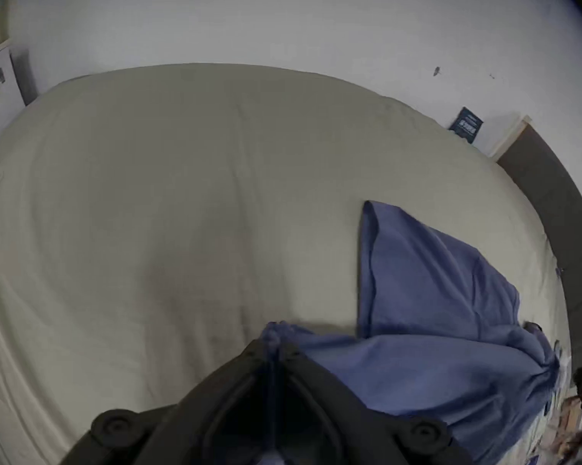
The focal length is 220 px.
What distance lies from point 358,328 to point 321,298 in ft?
0.140

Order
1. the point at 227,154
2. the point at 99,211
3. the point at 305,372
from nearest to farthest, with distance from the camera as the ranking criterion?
the point at 305,372 < the point at 99,211 < the point at 227,154

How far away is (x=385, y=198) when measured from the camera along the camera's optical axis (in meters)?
0.271

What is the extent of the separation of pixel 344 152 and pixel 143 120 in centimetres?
31.6

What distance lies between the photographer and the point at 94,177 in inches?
7.18

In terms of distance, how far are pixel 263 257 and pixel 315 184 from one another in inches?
4.54

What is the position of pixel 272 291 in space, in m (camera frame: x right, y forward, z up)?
(-0.015, 0.168, -0.047)

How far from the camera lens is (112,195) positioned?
0.579 ft

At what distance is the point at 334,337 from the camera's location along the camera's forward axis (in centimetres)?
15.8

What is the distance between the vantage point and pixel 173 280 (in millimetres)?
151

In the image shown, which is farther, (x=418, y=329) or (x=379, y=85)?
(x=379, y=85)

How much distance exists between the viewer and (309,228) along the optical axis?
0.211 metres

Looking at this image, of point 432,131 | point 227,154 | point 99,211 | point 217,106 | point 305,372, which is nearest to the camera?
point 305,372

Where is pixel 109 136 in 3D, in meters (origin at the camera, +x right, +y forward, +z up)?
(-0.264, 0.227, 0.152)

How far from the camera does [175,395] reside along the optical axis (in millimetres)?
107

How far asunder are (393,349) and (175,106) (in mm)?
448

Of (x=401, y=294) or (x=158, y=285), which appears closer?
(x=158, y=285)

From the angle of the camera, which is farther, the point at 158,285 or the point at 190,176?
the point at 190,176

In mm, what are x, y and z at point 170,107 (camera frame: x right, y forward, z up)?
(-197, 293, 218)

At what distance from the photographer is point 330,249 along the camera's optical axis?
20.4cm

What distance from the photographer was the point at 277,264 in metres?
0.182

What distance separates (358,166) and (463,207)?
0.246 metres

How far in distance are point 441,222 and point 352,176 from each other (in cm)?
15.8
